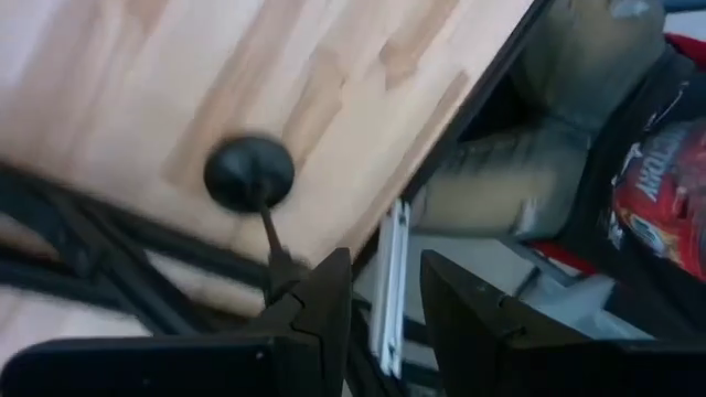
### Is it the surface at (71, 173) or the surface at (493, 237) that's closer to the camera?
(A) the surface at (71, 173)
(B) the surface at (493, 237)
A

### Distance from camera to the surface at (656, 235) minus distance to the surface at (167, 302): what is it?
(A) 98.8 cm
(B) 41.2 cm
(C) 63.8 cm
B

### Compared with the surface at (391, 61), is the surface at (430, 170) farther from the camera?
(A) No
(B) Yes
B

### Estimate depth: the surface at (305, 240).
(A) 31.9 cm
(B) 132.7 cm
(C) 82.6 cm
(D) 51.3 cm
A

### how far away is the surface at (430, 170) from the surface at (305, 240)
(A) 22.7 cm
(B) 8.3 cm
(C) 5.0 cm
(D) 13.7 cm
D

